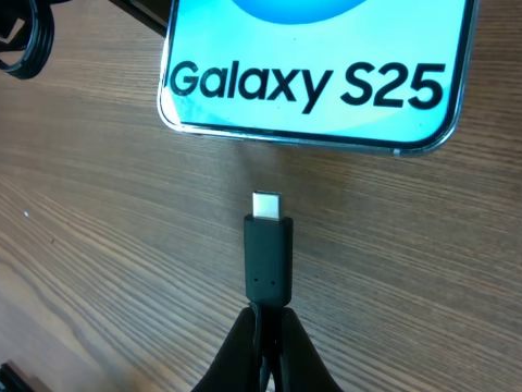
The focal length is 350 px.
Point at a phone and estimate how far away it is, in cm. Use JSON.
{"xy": [320, 72], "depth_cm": 7.5}
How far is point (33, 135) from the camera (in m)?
0.420
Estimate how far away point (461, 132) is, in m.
0.190
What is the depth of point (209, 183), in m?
0.280
